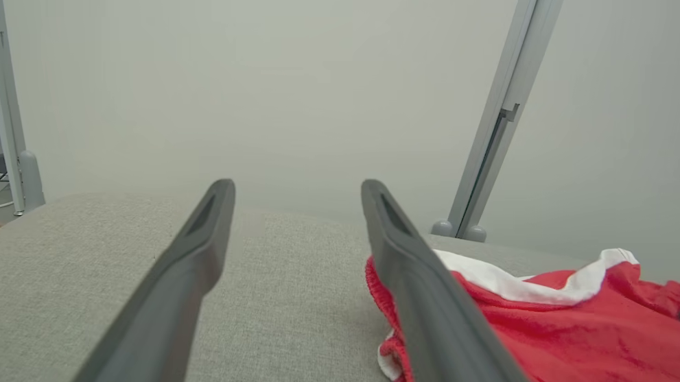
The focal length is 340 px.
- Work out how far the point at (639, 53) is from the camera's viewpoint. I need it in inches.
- 23.6 inches or so.
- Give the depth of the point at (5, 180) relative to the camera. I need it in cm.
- The camera is 107.9 centimeters from the point at (5, 180).
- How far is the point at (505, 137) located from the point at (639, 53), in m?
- Straight line: 0.254 meters.
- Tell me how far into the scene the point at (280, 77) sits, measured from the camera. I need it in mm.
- Roughly 638 millimeters from the viewpoint.
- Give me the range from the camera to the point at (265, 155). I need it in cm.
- Close to 71.3 centimeters.
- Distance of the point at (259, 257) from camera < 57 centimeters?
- Yes
